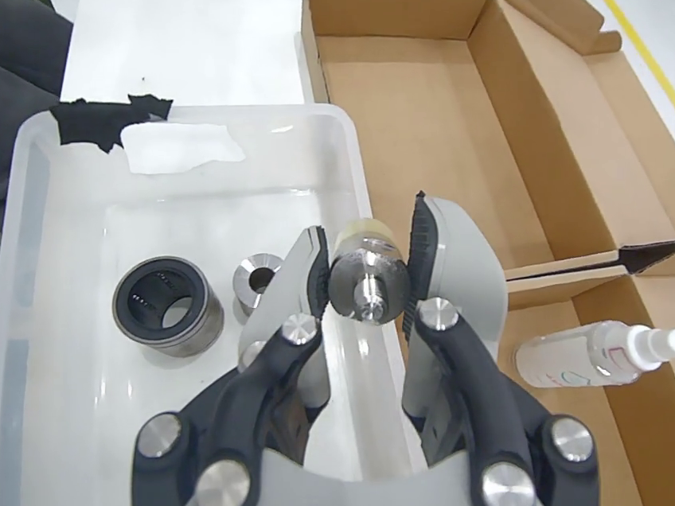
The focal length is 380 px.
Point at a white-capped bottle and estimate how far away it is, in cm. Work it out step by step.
Position in the image: (609, 350)
Opposite edges: (602, 321), (607, 384)
Span in the image = √((607 - 602)² + (384 - 321)²) = 63 px
Physical span ≈ 4.0 cm
Distance from the camera = focal length × physical span / span in the image = 380 × 4.0 / 63 = 24.1 cm
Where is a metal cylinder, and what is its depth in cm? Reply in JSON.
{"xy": [167, 306], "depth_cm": 27.0}
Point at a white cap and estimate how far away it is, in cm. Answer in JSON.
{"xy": [655, 344], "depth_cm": 20.5}
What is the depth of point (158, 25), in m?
0.383
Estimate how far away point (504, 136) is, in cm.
42.0
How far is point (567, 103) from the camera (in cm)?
38.6
